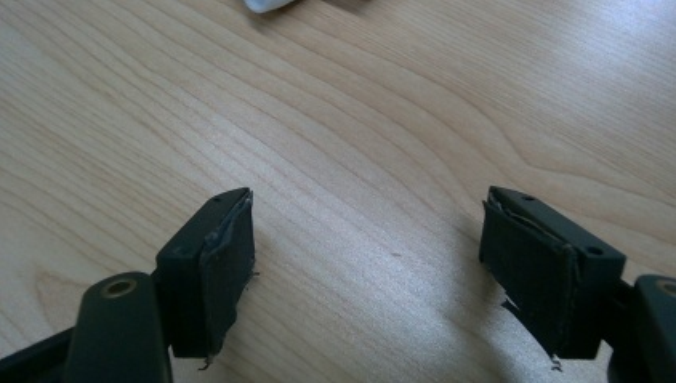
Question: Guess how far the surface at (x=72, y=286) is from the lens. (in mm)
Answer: 104 millimetres

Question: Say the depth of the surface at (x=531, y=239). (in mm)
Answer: 72 millimetres

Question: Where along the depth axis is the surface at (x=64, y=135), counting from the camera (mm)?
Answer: 127 millimetres

